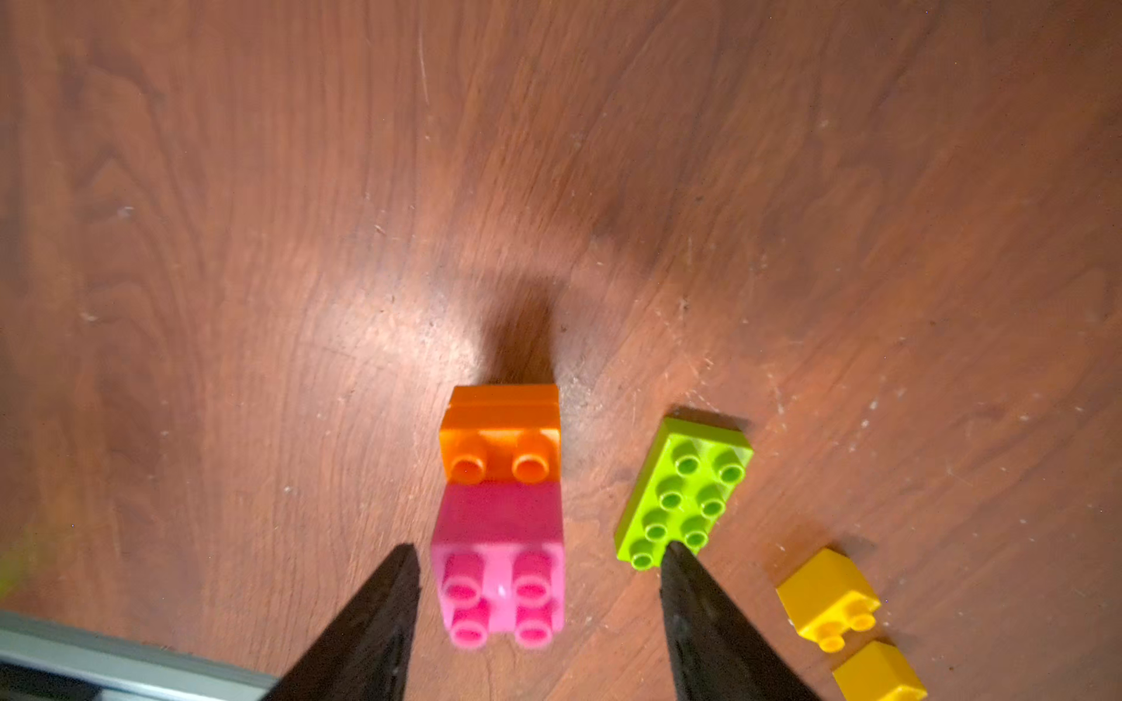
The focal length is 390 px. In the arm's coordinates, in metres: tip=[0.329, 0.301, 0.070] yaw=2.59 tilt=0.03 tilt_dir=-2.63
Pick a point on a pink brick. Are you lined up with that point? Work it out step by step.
Pink brick: pixel (498, 564)
Going straight down, the gripper lands at: (546, 568)
Error right in the picture ≈ -0.011 m
Error up in the picture ≈ 0.003 m
Picture right, in the arm's axes = (cos(yaw), sin(yaw)) = (cos(2.59), sin(2.59)) = (-0.852, 0.524)
Picture up, in the arm's axes = (-sin(yaw), cos(yaw)) = (-0.524, -0.852)
Move = error right × picture right + error up × picture up = -0.011 × (-0.852, 0.524) + 0.003 × (-0.524, -0.852) = (0.008, -0.008) m
New position = tip + move = (0.329, 0.301) + (0.008, -0.008) = (0.337, 0.293) m
Distance to move = √(0.008² + (-0.008)²) = 0.011 m
Lined up (within 0.02 m)? 0.011 < 0.02, so yes
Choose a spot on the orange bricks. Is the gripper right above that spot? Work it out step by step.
Orange bricks: pixel (499, 434)
Going straight down, the gripper lands at: (546, 568)
Error right in the picture ≈ -0.012 m
Error up in the picture ≈ 0.023 m
Picture right, in the arm's axes = (cos(yaw), sin(yaw)) = (cos(2.59), sin(2.59)) = (-0.852, 0.524)
Picture up, in the arm's axes = (-sin(yaw), cos(yaw)) = (-0.524, -0.852)
Move = error right × picture right + error up × picture up = -0.012 × (-0.852, 0.524) + 0.023 × (-0.524, -0.852) = (-0.002, -0.026) m
New position = tip + move = (0.329, 0.301) + (-0.002, -0.026) = (0.327, 0.275) m
Distance to move = √((-0.002)² + (-0.026)²) = 0.026 m
Lined up (within 0.02 m)? 0.026 ≥ 0.02, so no
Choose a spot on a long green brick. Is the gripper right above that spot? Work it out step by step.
Long green brick: pixel (686, 491)
Going straight down, the gripper lands at: (546, 568)
Error right in the picture ≈ 0.054 m
Error up in the picture ≈ -0.022 m (measured in the arm's xy plane; from this camera angle, the point appears above the landing spot)
Picture right, in the arm's axes = (cos(yaw), sin(yaw)) = (cos(2.59), sin(2.59)) = (-0.852, 0.524)
Picture up, in the arm's axes = (-sin(yaw), cos(yaw)) = (-0.524, -0.852)
Move = error right × picture right + error up × picture up = 0.054 × (-0.852, 0.524) + (-0.022) × (-0.524, -0.852) = (-0.034, 0.047) m
New position = tip + move = (0.329, 0.301) + (-0.034, 0.047) = (0.295, 0.348) m
Distance to move = √((-0.034)² + 0.047²) = 0.058 m
Lined up (within 0.02 m)? 0.058 ≥ 0.02, so no
